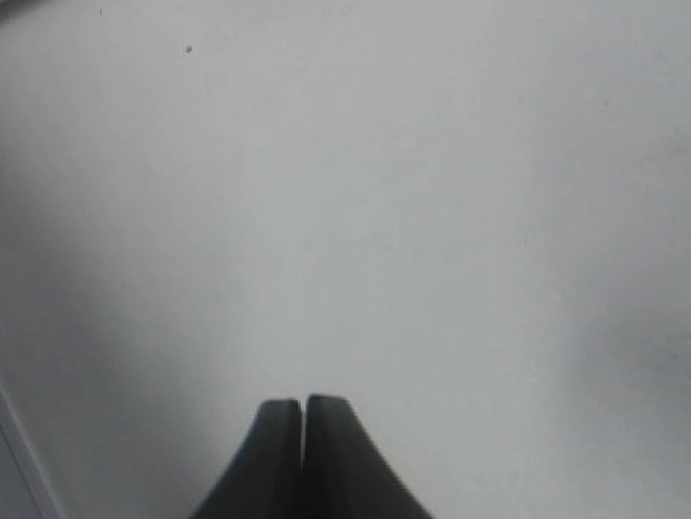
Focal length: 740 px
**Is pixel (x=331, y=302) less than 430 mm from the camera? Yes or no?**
Yes

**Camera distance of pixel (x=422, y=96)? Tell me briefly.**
From the viewpoint of this photo, pixel (x=422, y=96) is 239 mm away.

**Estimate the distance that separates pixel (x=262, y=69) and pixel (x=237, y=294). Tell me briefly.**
The segment joining pixel (x=262, y=69) and pixel (x=237, y=294) has a length of 83 mm.

